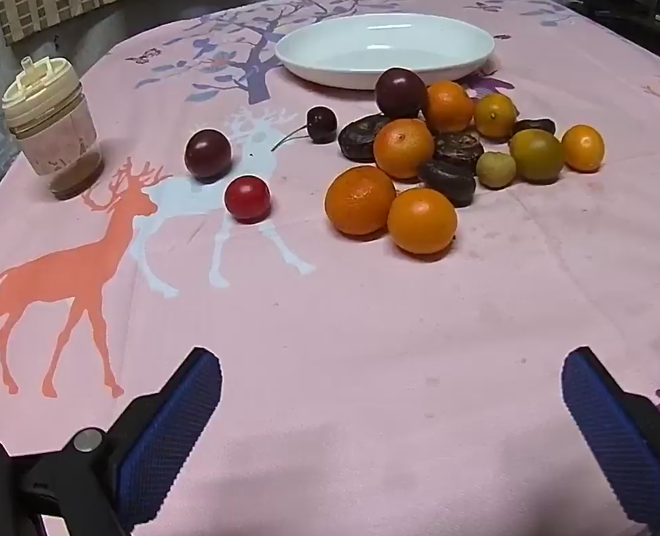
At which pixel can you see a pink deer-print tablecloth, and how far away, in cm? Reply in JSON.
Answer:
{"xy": [397, 333], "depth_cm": 20.0}

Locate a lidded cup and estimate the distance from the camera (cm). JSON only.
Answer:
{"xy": [54, 136], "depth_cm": 29.7}

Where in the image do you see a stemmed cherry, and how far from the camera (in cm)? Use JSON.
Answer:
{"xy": [322, 125], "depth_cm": 32.7}

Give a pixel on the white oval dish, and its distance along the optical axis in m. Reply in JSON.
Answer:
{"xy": [387, 51], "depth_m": 0.464}

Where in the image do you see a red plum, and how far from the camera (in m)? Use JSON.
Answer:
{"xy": [247, 198], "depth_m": 0.267}

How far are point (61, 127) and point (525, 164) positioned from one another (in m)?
0.378

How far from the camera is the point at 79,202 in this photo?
0.334 meters

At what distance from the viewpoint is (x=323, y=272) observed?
0.236m

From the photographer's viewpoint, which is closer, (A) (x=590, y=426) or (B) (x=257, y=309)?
(A) (x=590, y=426)

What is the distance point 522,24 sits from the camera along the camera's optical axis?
0.516 meters

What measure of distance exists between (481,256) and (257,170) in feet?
0.611

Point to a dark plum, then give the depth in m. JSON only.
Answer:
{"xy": [400, 92], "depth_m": 0.291}

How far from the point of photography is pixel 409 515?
0.139 m

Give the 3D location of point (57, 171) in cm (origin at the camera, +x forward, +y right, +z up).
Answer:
(32.1, -25.7, 8.2)

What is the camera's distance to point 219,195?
30.4 centimetres

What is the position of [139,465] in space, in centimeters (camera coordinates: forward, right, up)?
(7.1, -3.9, -4.0)

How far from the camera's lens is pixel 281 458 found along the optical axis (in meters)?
0.165

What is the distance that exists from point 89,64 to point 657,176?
1486mm

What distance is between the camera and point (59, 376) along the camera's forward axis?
0.208m

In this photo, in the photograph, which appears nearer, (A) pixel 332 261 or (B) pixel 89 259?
(A) pixel 332 261

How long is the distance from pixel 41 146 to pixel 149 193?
0.121 meters

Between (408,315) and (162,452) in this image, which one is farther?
(408,315)

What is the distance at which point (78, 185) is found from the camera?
346 millimetres
